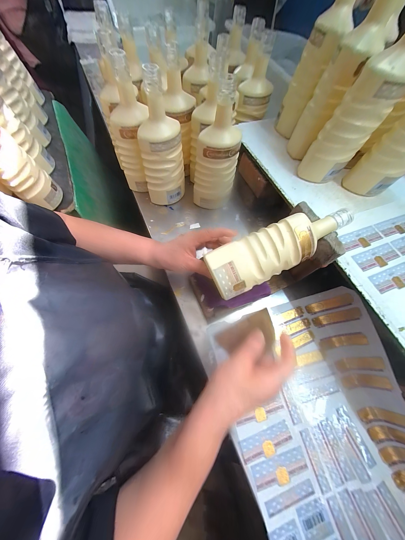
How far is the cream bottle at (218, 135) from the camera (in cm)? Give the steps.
Opposite edges: (231, 76), (205, 209)
True size: about 31.7 cm
Size in pixels = sqrt((231 - 205)^2 + (209 - 76)^2) = 136 px
Focal length: about 170 px
Depth = focal length * true size / size in pixels = 170 * 31.7 / 136 = 39.6 cm
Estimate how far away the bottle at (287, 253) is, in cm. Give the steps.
Opposite edges: (212, 279), (350, 211)
True size: about 25.2 cm
Size in pixels = sqrt((350 - 212)^2 + (279 - 211)^2) = 154 px
Depth = focal length * true size / size in pixels = 170 * 25.2 / 154 = 27.8 cm
